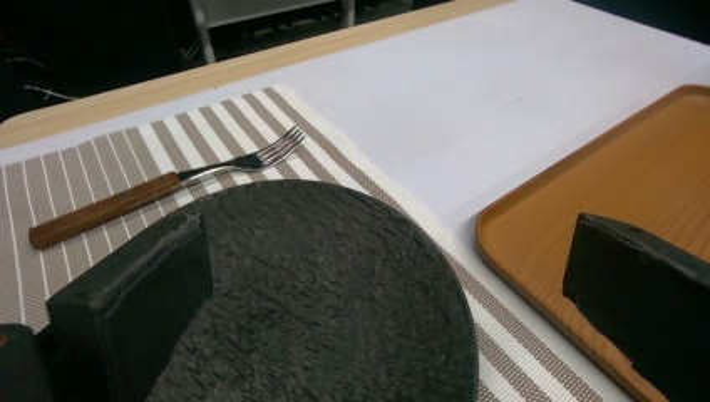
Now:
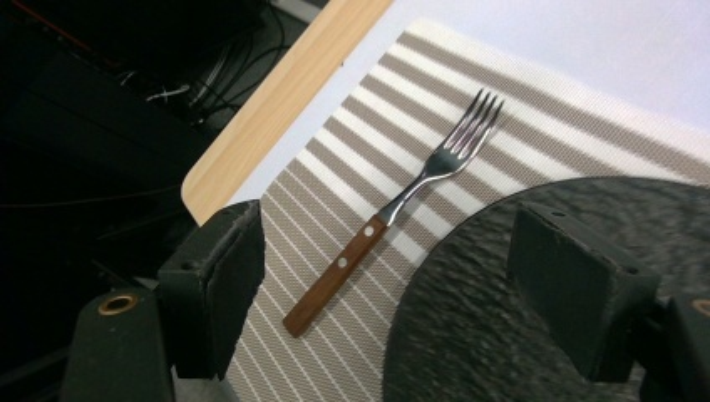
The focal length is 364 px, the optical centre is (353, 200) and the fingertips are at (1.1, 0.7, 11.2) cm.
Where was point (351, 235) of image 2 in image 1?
[145, 181]
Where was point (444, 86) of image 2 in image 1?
[277, 123]
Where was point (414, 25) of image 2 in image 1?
[278, 86]
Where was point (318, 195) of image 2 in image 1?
[138, 154]
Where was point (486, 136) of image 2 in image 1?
[286, 157]
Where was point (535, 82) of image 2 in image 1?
[332, 139]
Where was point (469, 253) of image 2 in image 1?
[216, 199]
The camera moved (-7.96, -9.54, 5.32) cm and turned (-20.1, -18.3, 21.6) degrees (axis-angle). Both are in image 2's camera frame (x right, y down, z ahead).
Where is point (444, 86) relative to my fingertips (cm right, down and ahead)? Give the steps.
Same point in image 1: (277, 123)
Lens distortion: small
With the camera's turn undone = (277, 123) rotated by (20.1, 18.3, -21.6) degrees = (339, -4)
Disparity in x = 339 − 444 = -105 px
Pixels from centre = 339 − 353 = -14 px
Depth = (focal length × move right − pixels from centre × move ahead) / disparity = (364 × (-7.96) − (-14) × 5.32) / (-105) = (-2897.44 − (-74.48)) / (-105) = -2822.96 / (-105) = 26.9 cm
Right of the camera = (x − centre x) × depth / focal length = (444 − 353) × 26.9 / 364 = 6.7 cm
Down from the camera = (y − centre y) × depth / focal length = (86 − 200) × 26.9 / 364 = -8.4 cm
Offset = (right, down, depth) − fingertips = (6.7, -8.4, 26.9) − (1.1, 0.7, 11.2) = (5.6, -9.1, 15.7) cm
Between the fingers? no
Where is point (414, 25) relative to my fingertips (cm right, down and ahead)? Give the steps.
Same point in image 1: (278, 86)
Lens distortion: small
With the camera's turn undone = (278, 86) rotated by (20.1, 18.3, -21.6) degrees = (323, -48)
Disparity in x = 323 − 414 = -91 px
Pixels from centre = 323 − 353 = -30 px
Depth = (focal length × move right − pixels from centre × move ahead) / disparity = (364 × (-7.96) − (-30) × 5.32) / (-91) = (-2897.44 − (-159.6)) / (-91) = -2737.84 / (-91) = 30.1 cm
Right of the camera = (x − centre x) × depth / focal length = (414 − 353) × 30.1 / 364 = 5.0 cm
Down from the camera = (y − centre y) × depth / focal length = (25 − 200) × 30.1 / 364 = -14.5 cm
Offset = (right, down, depth) − fingertips = (5.0, -14.5, 30.1) − (1.1, 0.7, 11.2) = (3.9, -15.2, 18.9) cm
Between the fingers? no
